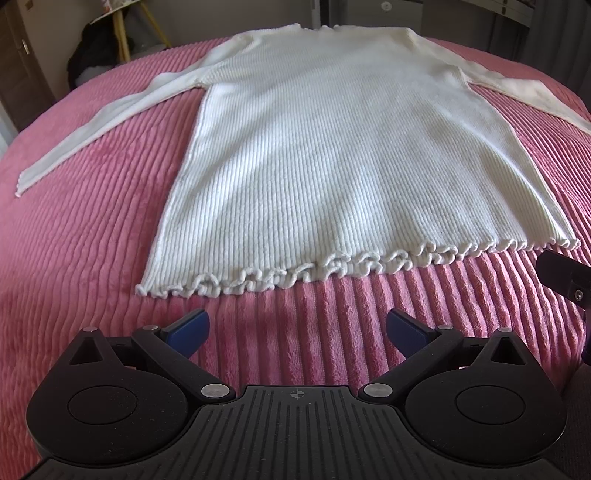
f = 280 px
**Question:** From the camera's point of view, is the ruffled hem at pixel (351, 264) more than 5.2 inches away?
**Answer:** Yes.

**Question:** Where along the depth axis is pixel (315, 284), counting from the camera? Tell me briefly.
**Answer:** 6.7 inches, roughly.

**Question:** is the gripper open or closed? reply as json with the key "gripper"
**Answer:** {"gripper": "open"}

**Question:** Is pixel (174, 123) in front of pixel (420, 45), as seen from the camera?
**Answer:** Yes.

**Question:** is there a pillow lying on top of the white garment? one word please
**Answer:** no

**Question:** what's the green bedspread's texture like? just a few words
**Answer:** it's pink, with a ribbed texture

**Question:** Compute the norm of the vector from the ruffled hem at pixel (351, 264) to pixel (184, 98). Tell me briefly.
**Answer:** 12.8 inches

